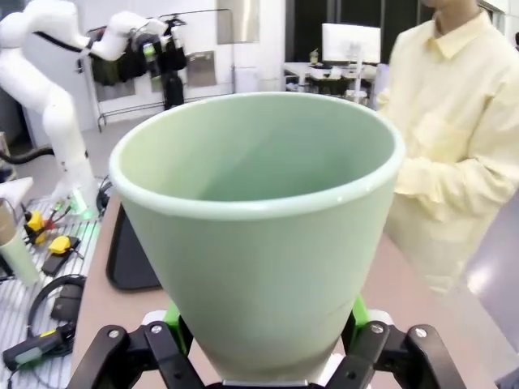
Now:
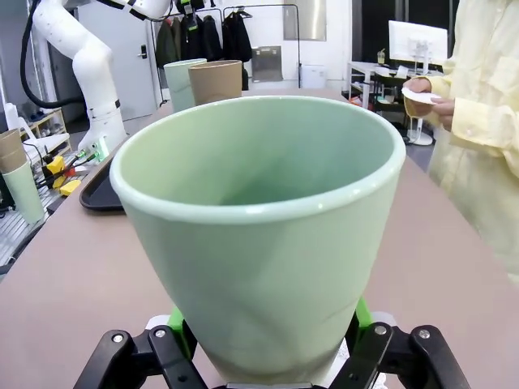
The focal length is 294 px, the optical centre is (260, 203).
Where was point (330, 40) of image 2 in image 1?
[263, 41]
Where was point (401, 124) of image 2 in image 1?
hidden
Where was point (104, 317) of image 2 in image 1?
hidden
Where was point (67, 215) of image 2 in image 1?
[101, 295]
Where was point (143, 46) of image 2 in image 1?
[78, 61]
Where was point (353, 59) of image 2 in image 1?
[287, 60]
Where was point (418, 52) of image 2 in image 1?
[351, 52]
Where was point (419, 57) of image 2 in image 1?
[352, 56]
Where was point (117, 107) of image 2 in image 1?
[87, 158]
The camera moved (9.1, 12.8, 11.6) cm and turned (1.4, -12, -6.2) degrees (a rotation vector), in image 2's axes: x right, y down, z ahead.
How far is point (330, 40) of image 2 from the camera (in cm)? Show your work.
Same point in image 1: (263, 41)
Lens distortion: too large to triangulate
Depth ≈ 365.3 cm
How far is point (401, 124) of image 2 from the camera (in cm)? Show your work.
Same point in image 1: hidden, so can't triangulate
Depth ≈ 286.2 cm
